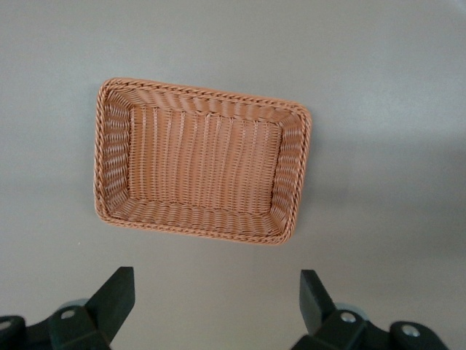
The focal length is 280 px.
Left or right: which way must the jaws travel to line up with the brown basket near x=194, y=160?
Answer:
Left
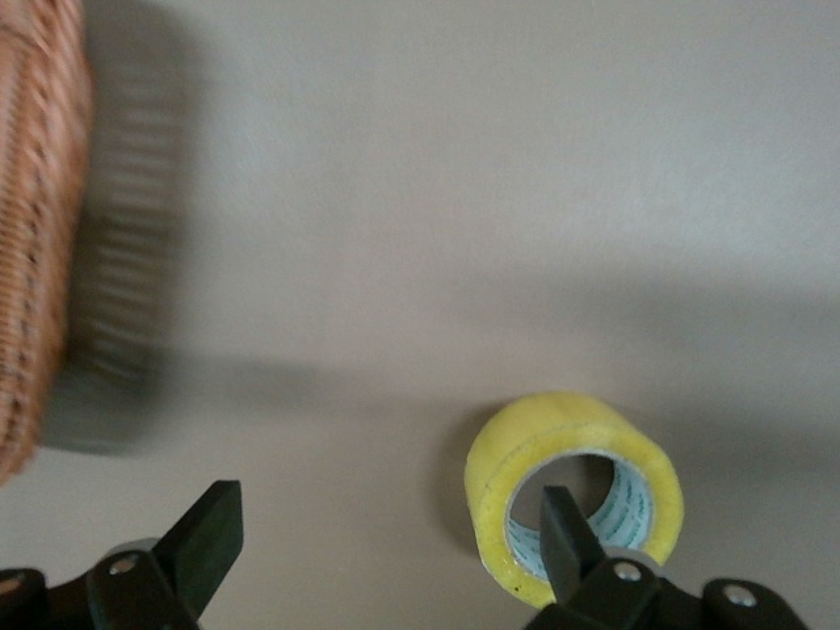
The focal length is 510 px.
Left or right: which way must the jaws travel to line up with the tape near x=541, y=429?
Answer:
Right
